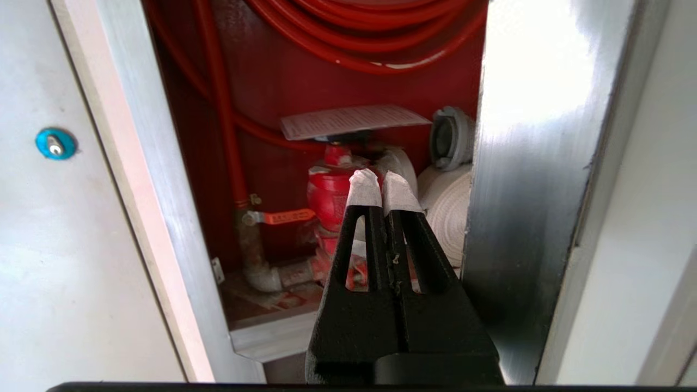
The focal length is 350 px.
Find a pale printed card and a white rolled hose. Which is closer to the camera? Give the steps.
Pale printed card: at (353, 121), depth ≈ 50.6 cm
White rolled hose: at (448, 209), depth ≈ 59.1 cm
Compare the depths: 50.6 < 59.1
Closer to the camera: pale printed card
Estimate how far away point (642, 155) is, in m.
0.501
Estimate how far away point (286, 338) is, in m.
0.547
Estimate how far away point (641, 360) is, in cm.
61.5
